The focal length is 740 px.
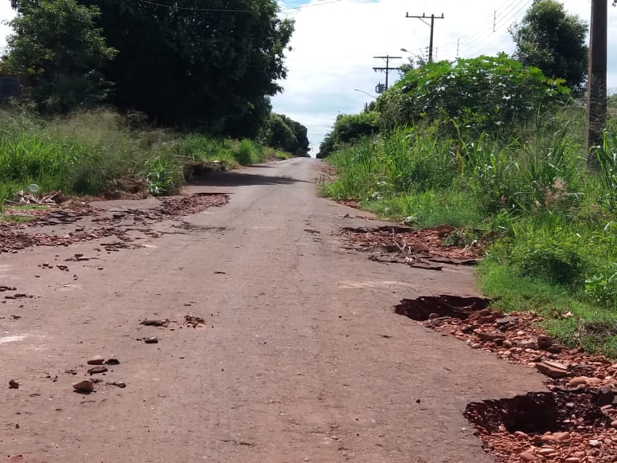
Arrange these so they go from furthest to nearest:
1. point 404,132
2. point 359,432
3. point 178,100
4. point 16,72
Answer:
point 178,100 → point 16,72 → point 404,132 → point 359,432

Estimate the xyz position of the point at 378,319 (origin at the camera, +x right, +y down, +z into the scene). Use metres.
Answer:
(0.57, 0.72, 5.98)

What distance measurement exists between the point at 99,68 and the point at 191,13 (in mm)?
4315

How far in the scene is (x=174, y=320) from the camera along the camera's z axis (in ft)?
18.3

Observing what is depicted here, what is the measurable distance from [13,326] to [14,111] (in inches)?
576

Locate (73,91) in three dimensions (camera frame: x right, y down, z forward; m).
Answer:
(-6.42, -3.83, 20.03)

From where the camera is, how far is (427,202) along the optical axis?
13442mm

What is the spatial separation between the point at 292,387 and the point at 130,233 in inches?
257

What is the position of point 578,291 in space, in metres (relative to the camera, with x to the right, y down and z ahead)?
(2.49, 0.55, 6.84)

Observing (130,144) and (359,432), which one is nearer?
(359,432)

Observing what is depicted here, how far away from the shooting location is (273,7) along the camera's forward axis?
27.7m

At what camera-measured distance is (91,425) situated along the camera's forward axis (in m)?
3.54

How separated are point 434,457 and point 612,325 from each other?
2.83 m

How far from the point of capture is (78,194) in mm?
14547

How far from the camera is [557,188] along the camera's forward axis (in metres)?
10.1

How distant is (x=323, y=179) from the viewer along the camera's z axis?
71.5 ft

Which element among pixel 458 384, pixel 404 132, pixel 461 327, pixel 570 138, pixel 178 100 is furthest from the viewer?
pixel 178 100

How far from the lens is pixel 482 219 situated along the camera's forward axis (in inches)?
428

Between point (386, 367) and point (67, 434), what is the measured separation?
2070 mm

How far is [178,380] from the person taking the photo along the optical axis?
425 cm

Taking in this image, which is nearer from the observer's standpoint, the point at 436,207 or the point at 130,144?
the point at 436,207

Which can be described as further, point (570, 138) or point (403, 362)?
point (570, 138)

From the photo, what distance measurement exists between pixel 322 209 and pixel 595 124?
18.9 ft
